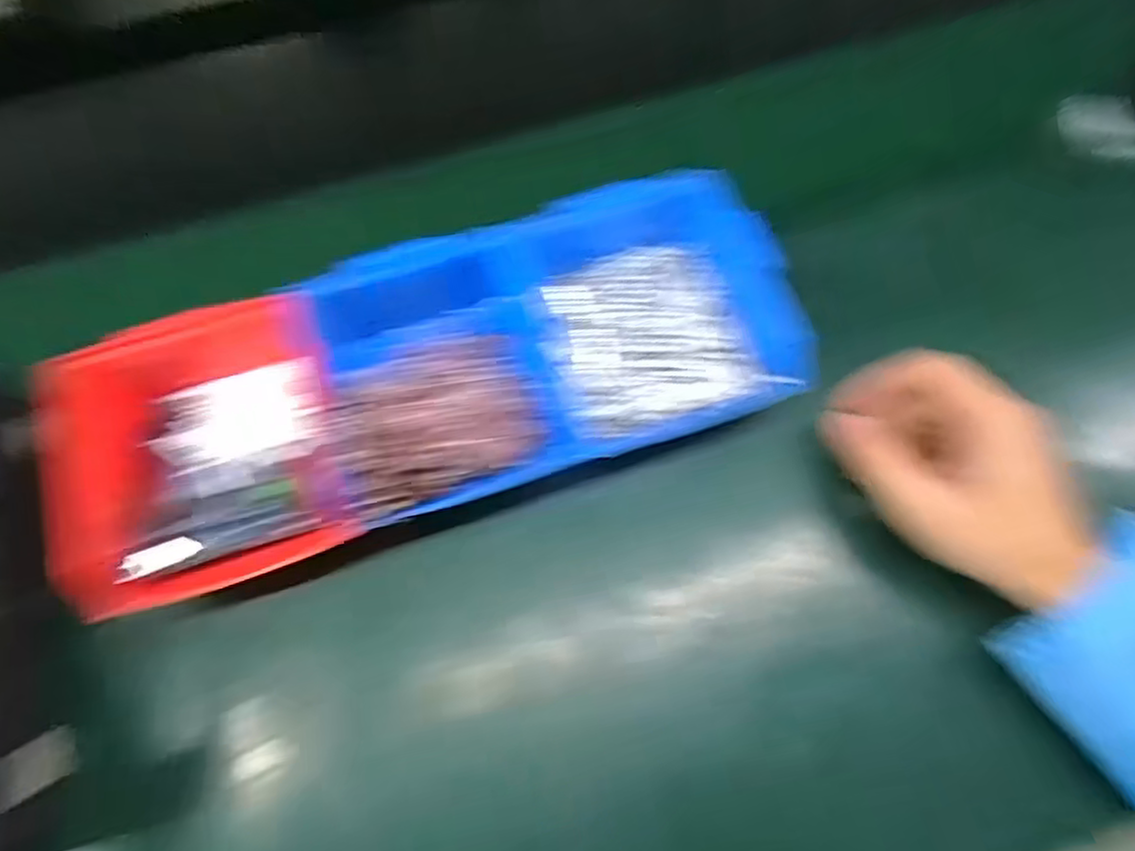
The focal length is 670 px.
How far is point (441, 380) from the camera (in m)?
0.32
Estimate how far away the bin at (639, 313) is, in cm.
37.0
